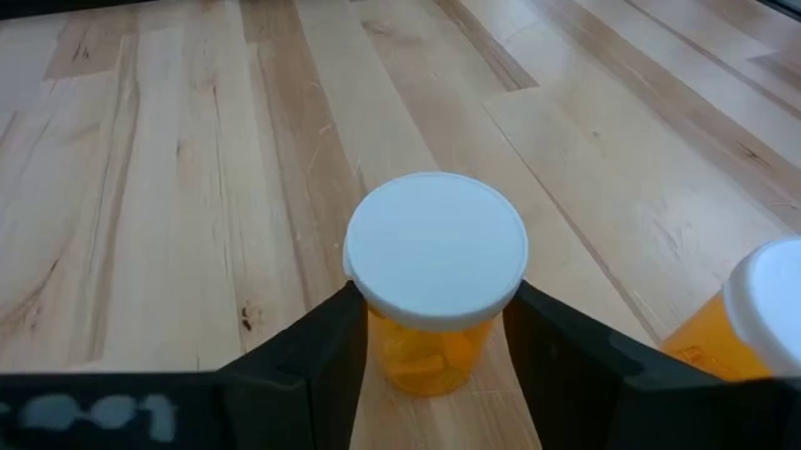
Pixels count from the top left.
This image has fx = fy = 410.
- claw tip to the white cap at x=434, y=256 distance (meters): 0.019
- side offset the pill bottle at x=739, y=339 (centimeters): right by 6.7
